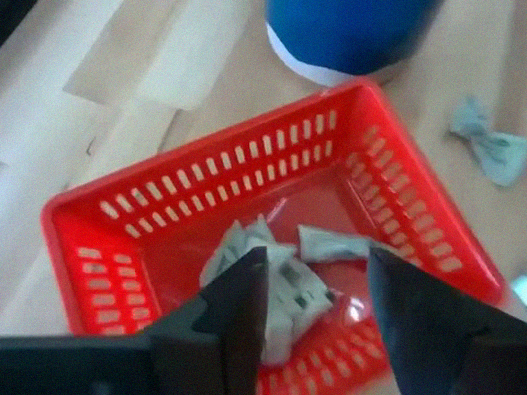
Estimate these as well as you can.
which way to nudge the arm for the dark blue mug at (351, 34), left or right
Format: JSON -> {"value": "right"}
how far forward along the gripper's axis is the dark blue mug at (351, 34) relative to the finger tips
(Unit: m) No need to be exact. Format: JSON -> {"value_m": 0.10}
